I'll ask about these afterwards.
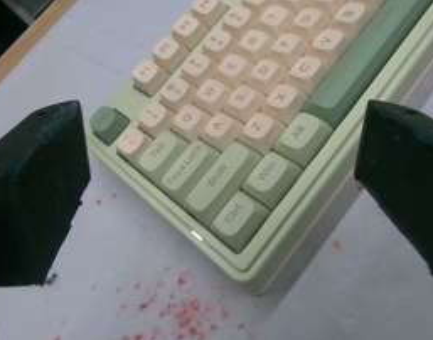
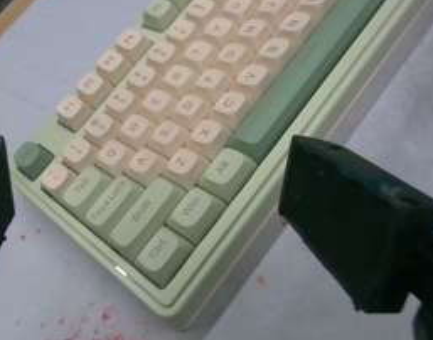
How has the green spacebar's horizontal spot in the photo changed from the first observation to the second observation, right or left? Left.
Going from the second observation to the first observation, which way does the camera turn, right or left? Left.
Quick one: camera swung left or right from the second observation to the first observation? Left.
